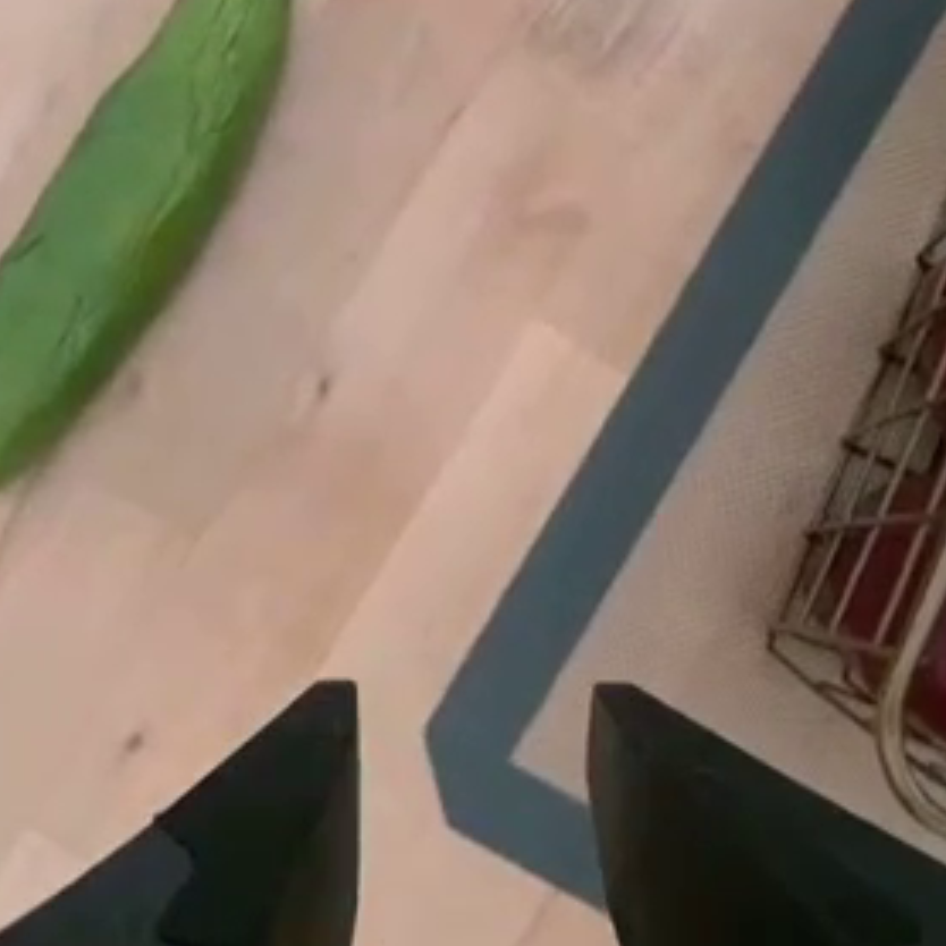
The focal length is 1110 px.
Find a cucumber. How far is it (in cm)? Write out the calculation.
Pixel: (117, 233)
Edges: (53, 174), (191, 260)
Span in pixels = sqrt((191 - 53)^2 + (260 - 174)^2) = 163 px
True span ≈ 3.8 cm
Distance = focal length * true span / span in pixels = 1110 * 3.8 / 163 = 25.9 cm
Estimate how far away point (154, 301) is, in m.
0.283
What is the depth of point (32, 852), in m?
0.304
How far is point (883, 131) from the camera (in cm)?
31.1
